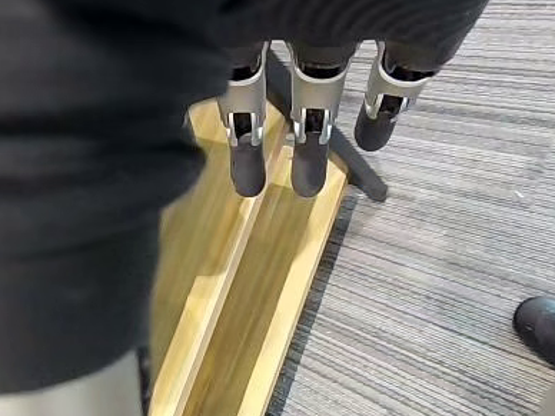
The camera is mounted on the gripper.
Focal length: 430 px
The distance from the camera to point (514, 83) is 21.8 inches.
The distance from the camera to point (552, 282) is 19.3 inches.
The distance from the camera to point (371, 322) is 22.9 inches.
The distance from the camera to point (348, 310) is 23.7 inches.
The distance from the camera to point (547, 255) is 19.6 inches.
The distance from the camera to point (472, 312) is 20.7 inches.
